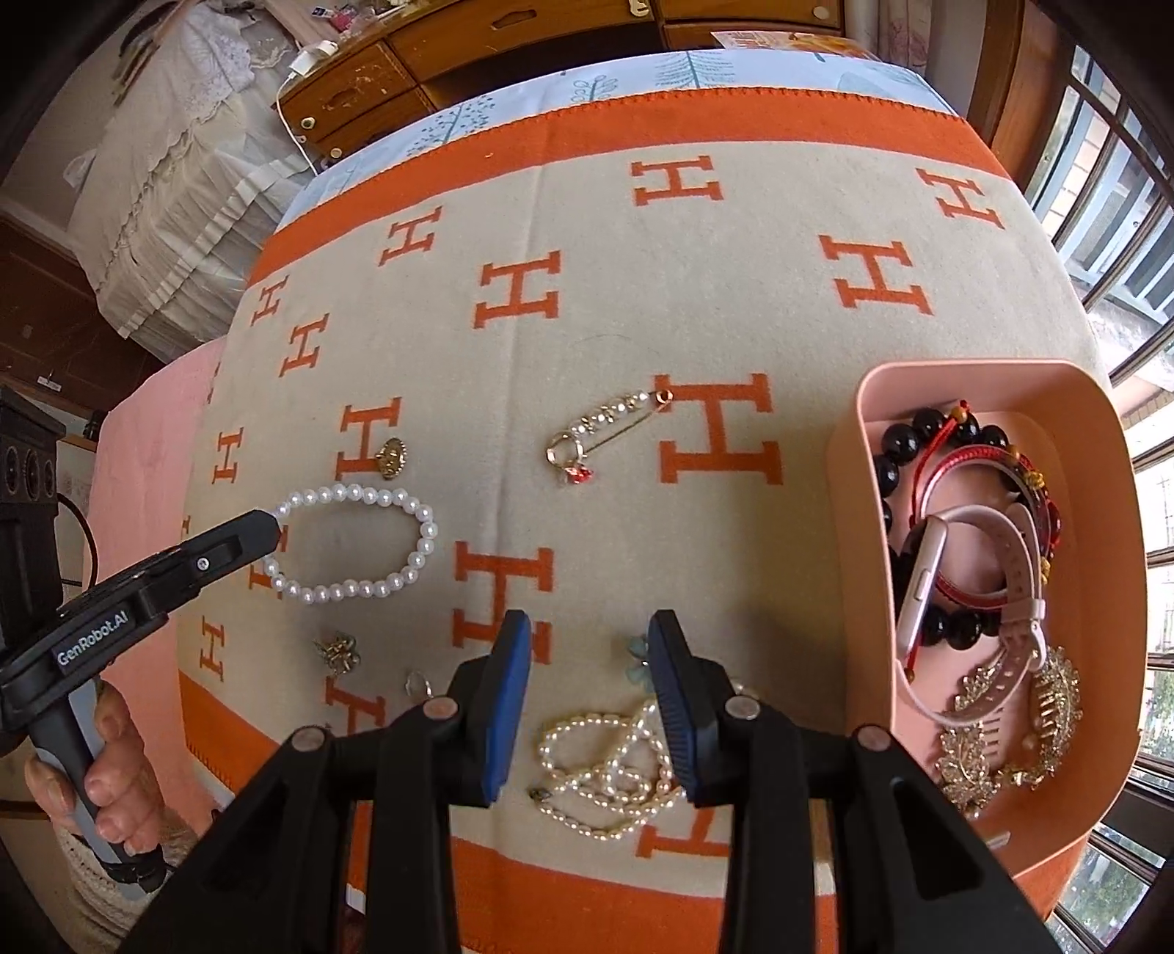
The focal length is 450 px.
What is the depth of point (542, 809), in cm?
15.2
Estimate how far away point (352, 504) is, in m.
0.21
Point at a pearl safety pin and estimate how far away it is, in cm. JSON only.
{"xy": [601, 431], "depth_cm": 17.6}
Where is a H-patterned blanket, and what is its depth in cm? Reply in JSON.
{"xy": [660, 293], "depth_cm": 18.1}
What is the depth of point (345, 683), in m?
0.19
